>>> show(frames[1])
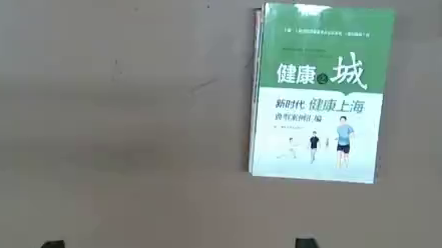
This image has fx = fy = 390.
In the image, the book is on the right.
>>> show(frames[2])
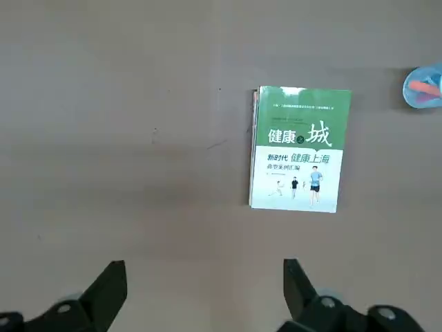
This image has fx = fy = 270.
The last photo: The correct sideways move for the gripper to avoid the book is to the left.
